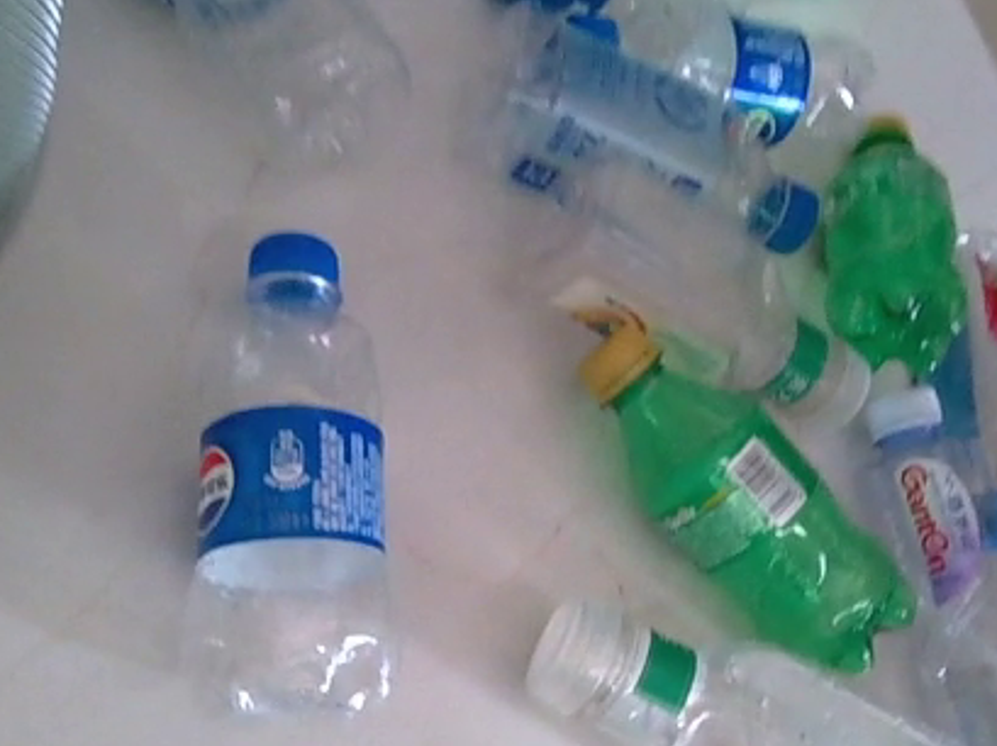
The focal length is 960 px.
will need to grip the green bottle at (722, 481), how wide is it
Reply in plain English. -> The real width of the green bottle at (722, 481) is roughly 5.6 centimetres.
Please determine how far apart the blue cap at (786, 213) and the green bottle at (722, 481) are. Reply in plain English. -> Going straight from the blue cap at (786, 213) to the green bottle at (722, 481) covers 15.3 centimetres.
Longest side of the green bottle at (722, 481) — how long? Reply in plain English. -> The real-world length of the green bottle at (722, 481) comes to approximately 15.5 centimetres.
Of the blue cap at (786, 213) and the green bottle at (722, 481), which lies nearer to the camera? Reply in plain English. -> For the blue cap at (786, 213) versus the green bottle at (722, 481), closer to the camera is the green bottle.
